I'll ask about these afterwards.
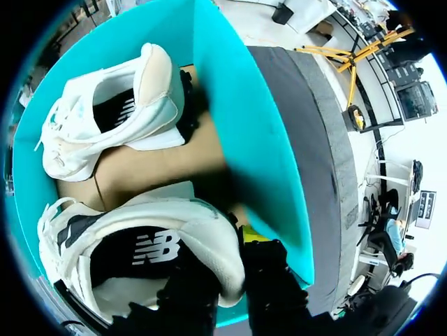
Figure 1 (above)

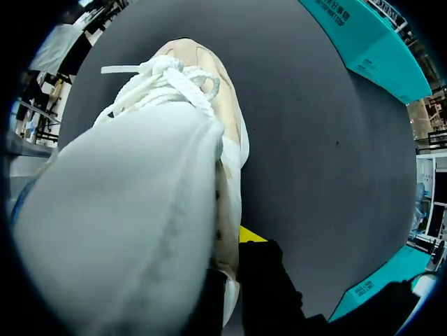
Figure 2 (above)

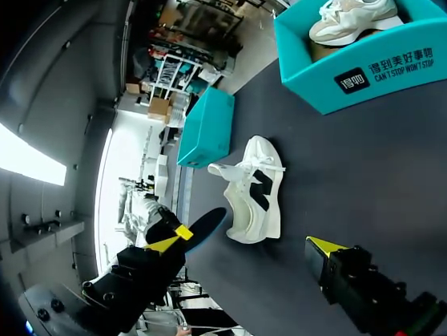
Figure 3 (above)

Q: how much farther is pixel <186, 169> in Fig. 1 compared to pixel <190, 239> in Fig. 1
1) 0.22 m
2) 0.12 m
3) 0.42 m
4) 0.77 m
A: 2
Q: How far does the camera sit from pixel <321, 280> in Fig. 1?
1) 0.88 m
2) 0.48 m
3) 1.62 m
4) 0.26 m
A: 4
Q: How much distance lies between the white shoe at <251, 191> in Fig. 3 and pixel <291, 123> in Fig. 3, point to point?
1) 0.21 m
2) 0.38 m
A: 1
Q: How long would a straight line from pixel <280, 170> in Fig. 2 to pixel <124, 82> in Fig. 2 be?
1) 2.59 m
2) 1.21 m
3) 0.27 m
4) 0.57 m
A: 3
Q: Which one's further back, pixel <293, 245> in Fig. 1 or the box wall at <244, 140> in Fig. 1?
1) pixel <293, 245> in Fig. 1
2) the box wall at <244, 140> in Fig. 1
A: 2
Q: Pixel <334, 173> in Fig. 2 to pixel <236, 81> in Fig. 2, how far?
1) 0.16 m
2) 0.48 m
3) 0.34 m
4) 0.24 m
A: 1
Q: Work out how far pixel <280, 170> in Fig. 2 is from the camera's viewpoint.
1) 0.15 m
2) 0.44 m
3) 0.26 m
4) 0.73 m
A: 1
